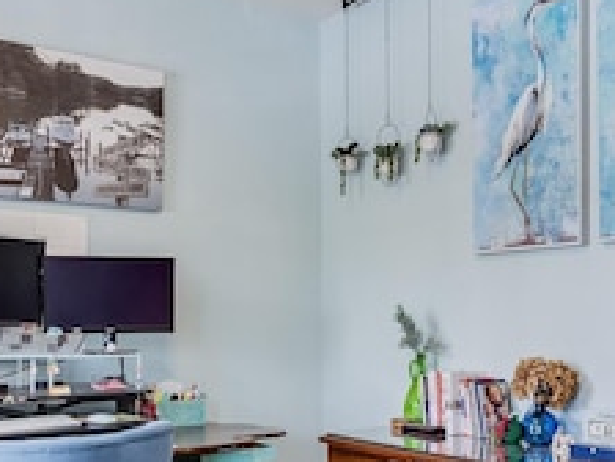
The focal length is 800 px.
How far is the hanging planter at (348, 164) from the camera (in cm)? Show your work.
Edge pixels: (334, 146), (346, 193)
Physical span: about 24.0 cm
Span in the image = sqrt((346 - 334)^2 + (193 - 146)^2) = 49 px
Depth = focal length * physical span / span in the image = 800 * 24.0 / 49 = 391.8 cm
